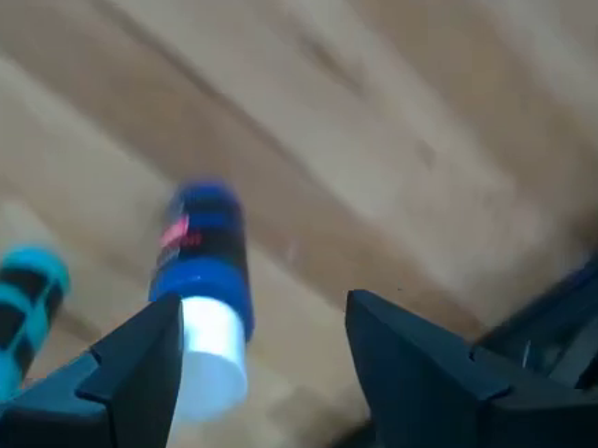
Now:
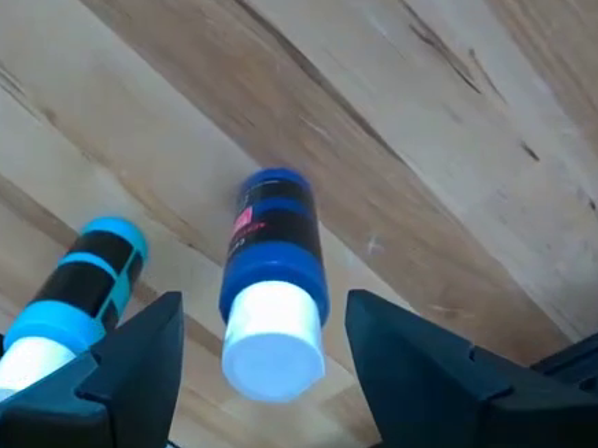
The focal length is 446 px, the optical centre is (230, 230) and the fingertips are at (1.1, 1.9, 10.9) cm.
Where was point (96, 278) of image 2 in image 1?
[8, 314]
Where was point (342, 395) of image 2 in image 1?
[283, 404]
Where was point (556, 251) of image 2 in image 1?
[464, 244]
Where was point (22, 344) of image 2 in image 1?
out of view
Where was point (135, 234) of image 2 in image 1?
[51, 263]
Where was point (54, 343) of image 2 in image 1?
out of view
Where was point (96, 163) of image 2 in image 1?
[5, 195]
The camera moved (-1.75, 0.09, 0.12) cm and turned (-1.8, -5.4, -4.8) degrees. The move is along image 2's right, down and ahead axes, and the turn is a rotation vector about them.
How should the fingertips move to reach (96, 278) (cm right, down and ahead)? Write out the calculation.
Same point in image 1: (8, 314)
Lens distortion: small
Without the rotation = (8, 314) rotated by (1.8, 5.4, 4.8) degrees = (54, 280)
Disparity in x = 54 - 96 = -42 px
Pixels from centre = 54 - 230 = -176 px
Depth = (focal length * move right - pixels from centre * move ahead) / disparity = (446 * (-1.75) - (-176) * 0.12) / (-42) = (-780.5 - (-21.12)) / (-42) = -759.38 / (-42) = 18.1 cm
Right of the camera = (x - centre x) * depth / focal length = (96 - 230) * 18.1 / 446 = -5.4 cm
Down from the camera = (y - centre y) * depth / focal length = (278 - 230) * 18.1 / 446 = 1.9 cm
From the fingertips = (right, down, depth) - fingertips = (-5.4, 1.9, 18.1) - (1.1, 1.9, 10.9) = (-6.5, 0.0, 7.2) cm
Between the fingers? no
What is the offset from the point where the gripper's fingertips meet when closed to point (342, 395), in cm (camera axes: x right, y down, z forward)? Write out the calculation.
Same point in image 1: (283, 404)
Lens distortion: small
Without the rotation = (283, 404) rotated by (1.8, 5.4, 4.8) degrees = (311, 396)
Disparity in x = 311 - 342 = -31 px
Pixels from centre = 311 - 230 = 81 px
Depth = (focal length * move right - pixels from centre * move ahead) / disparity = (446 * (-1.75) - 81 * 0.12) / (-31) = (-780.5 - 9.72) / (-31) = -790.22 / (-31) = 25.5 cm
Right of the camera = (x - centre x) * depth / focal length = (342 - 230) * 25.5 / 446 = 6.4 cm
Down from the camera = (y - centre y) * depth / focal length = (395 - 230) * 25.5 / 446 = 9.4 cm
From the fingertips = (right, down, depth) - fingertips = (6.4, 9.4, 25.5) - (1.1, 1.9, 10.9) = (5.3, 7.5, 14.6) cm
Between the fingers? no
